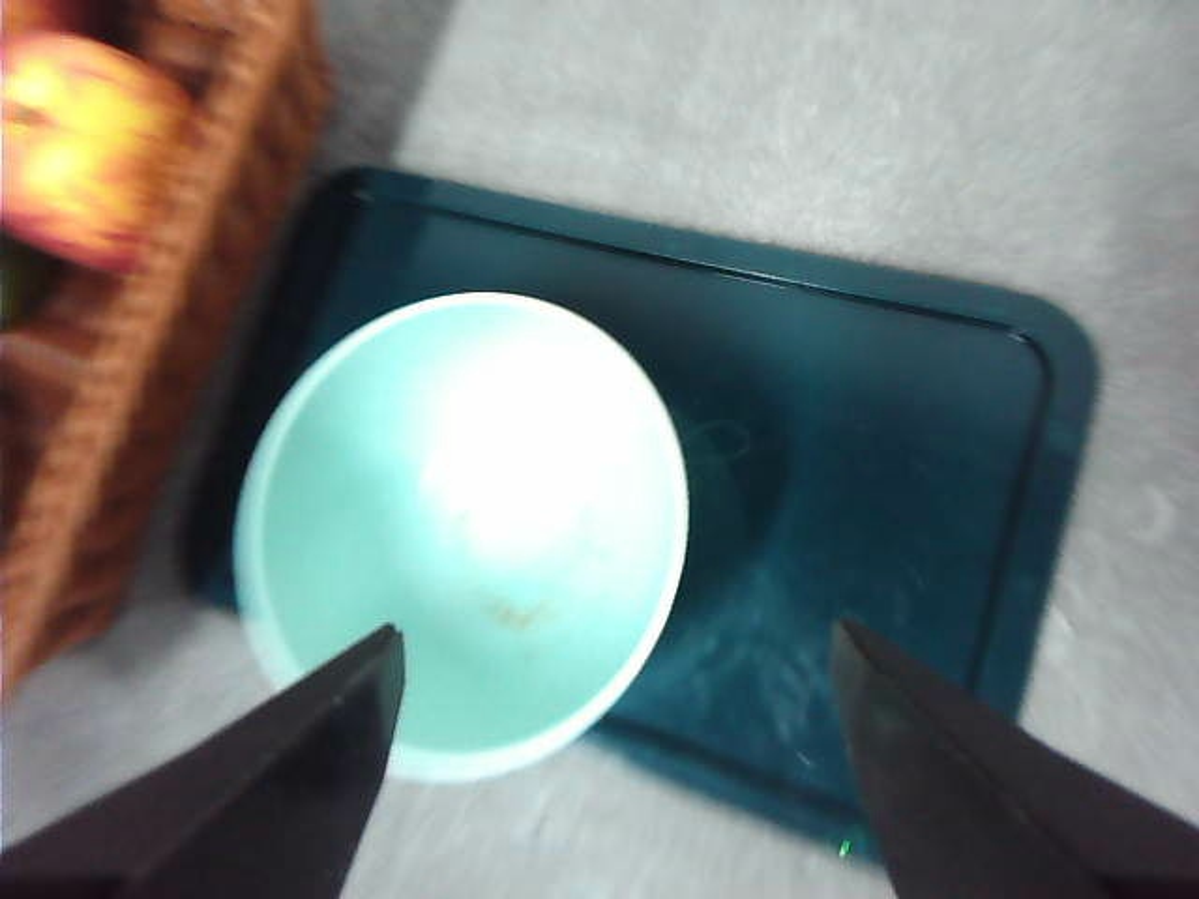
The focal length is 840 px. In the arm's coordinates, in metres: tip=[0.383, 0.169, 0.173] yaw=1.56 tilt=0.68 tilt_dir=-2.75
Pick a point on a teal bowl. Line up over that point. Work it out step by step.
Teal bowl: pixel (469, 478)
Going straight down, the gripper lands at: (750, 658)
Gap right in the picture ≈ -0.088 m
Gap up in the picture ≈ 0.056 m
Picture right, in the arm's axes = (cos(yaw), sin(yaw)) = (cos(1.56), sin(1.56)) = (0.011, 1.000)
Picture up, in the arm's axes = (-sin(yaw), cos(yaw)) = (-1.000, 0.011)
Move = gap right × picture right + gap up × picture up = -0.088 × (0.011, 1.000) + 0.056 × (-1.000, 0.011) = (-0.057, -0.087) m
Goal = tip + move = (0.383, 0.169) + (-0.057, -0.087) = (0.326, 0.082) m
Length of the move = √((-0.057)² + (-0.087)²) = 0.104 m
Lined up before the move (within 0.02 m)? 0.104 ≥ 0.02, so no
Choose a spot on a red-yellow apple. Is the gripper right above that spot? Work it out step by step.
Red-yellow apple: pixel (94, 120)
Going straight down, the gripper lands at: (750, 658)
Gap right in the picture ≈ -0.180 m
Gap up in the picture ≈ 0.154 m
Picture right, in the arm's axes = (cos(yaw), sin(yaw)) = (cos(1.56), sin(1.56)) = (0.011, 1.000)
Picture up, in the arm's axes = (-sin(yaw), cos(yaw)) = (-1.000, 0.011)
Move = gap right × picture right + gap up × picture up = -0.180 × (0.011, 1.000) + 0.154 × (-1.000, 0.011) = (-0.156, -0.178) m
Goal = tip + move = (0.383, 0.169) + (-0.156, -0.178) = (0.227, -0.009) m
Length of the move = √((-0.156)² + (-0.178)²) = 0.237 m
Lined up (within 0.02 m)? 0.237 ≥ 0.02, so no
